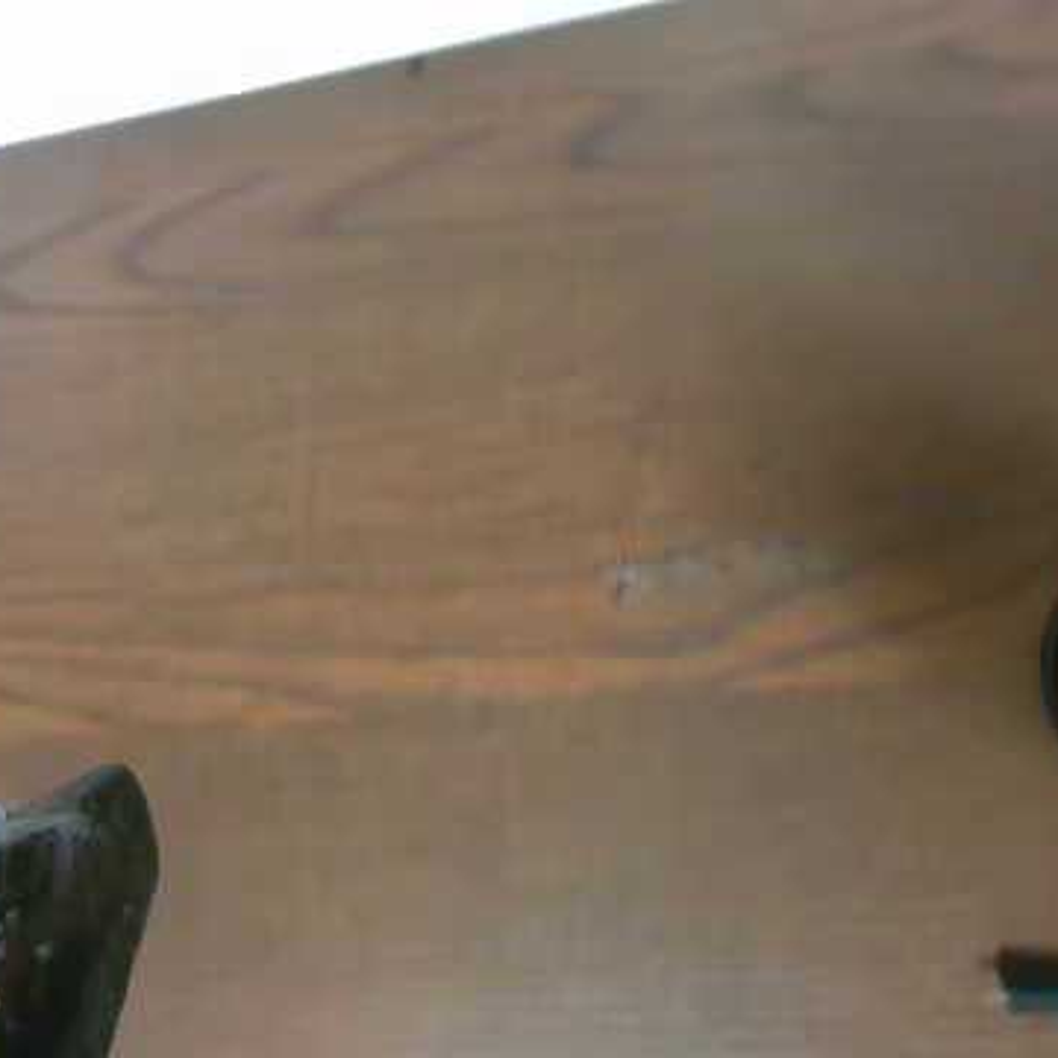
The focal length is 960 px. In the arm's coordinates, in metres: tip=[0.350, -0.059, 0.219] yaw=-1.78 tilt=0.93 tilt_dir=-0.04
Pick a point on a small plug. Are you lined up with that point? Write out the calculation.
Small plug: at (1035, 971)
Where the gripper would land if it went straight down: (776, 979)
Offset right in the picture ≈ 0.075 m
Offset up in the picture ≈ 0.002 m
Picture right, in the arm's axes = (cos(yaw), sin(yaw)) = (cos(-1.78), sin(-1.78)) = (-0.208, -0.978)
Picture up, in the arm's axes = (-sin(yaw), cos(yaw)) = (0.978, -0.208)
Move = offset right × picture right + offset up × picture up = 0.075 × (-0.208, -0.978) + 0.002 × (0.978, -0.208) = (-0.014, -0.074) m
Target = tip + move = (0.350, -0.059) + (-0.014, -0.074) = (0.336, -0.133) m
Distance to move = √((-0.014)² + (-0.074)²) = 0.075 m
Lined up (within 0.02 m)? 0.075 ≥ 0.02, so no
